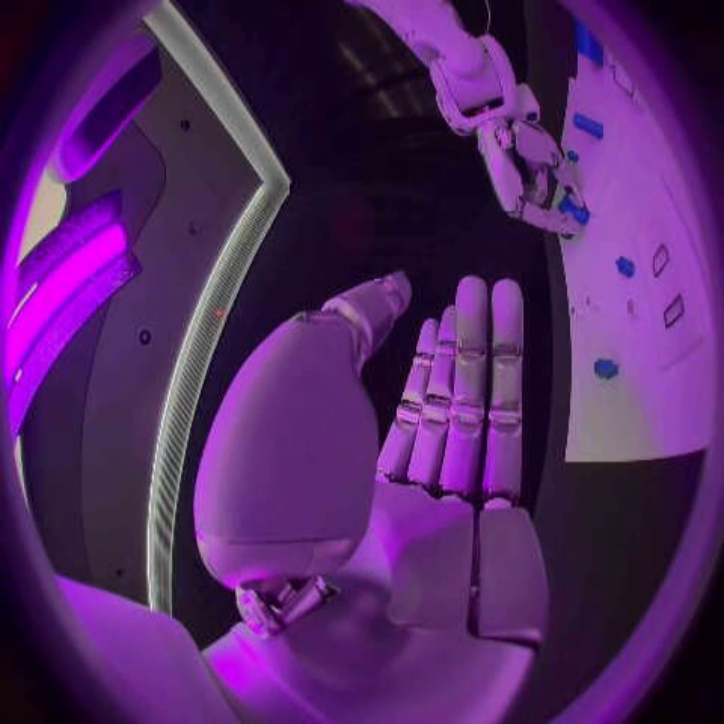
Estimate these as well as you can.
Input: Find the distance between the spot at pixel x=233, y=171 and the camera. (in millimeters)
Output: 1099 millimeters
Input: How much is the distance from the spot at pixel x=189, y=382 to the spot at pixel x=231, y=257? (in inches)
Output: 29.8 inches
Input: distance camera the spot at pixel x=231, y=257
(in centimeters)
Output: 119.2 centimeters
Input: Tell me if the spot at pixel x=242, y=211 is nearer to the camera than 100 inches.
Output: yes
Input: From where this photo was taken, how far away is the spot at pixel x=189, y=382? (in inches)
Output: 41.8 inches
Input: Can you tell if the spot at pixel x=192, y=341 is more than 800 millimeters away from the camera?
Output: yes
